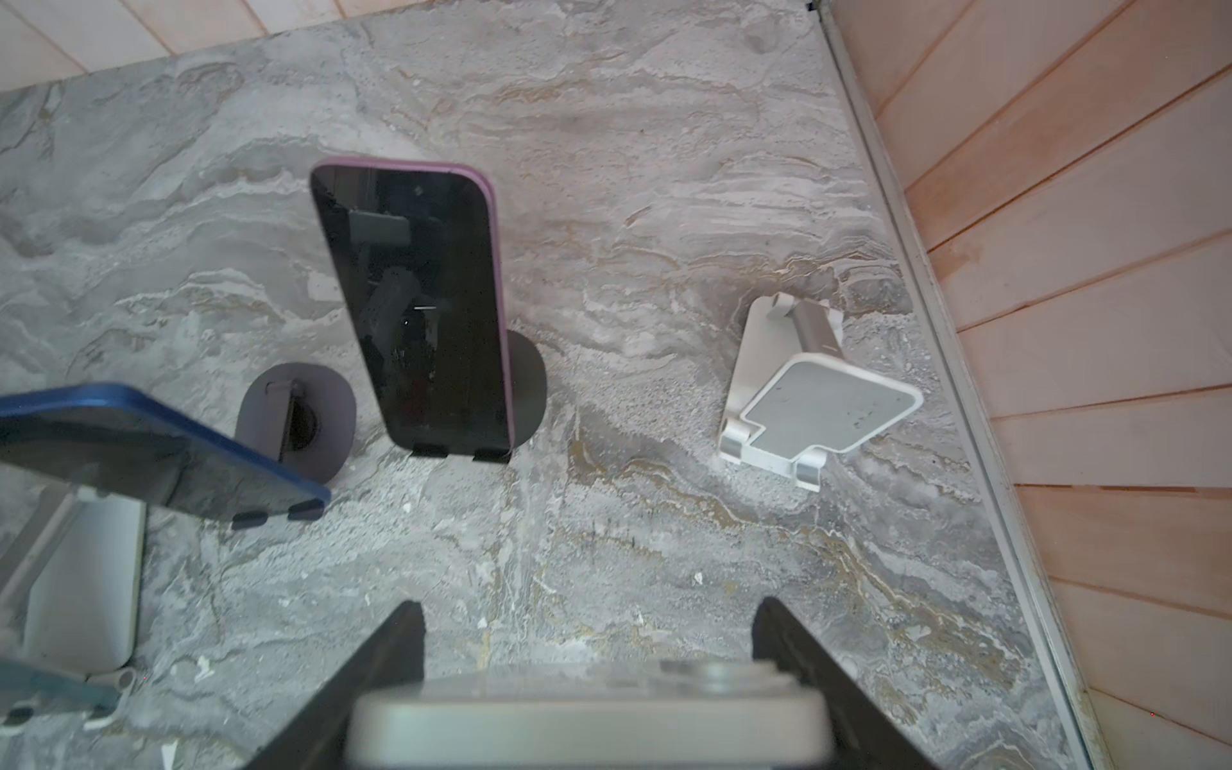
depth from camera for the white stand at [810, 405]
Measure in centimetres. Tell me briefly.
23 centimetres or so.
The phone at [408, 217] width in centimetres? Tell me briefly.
Something like 7 centimetres.
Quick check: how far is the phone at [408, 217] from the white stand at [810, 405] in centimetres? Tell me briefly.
Close to 21 centimetres.
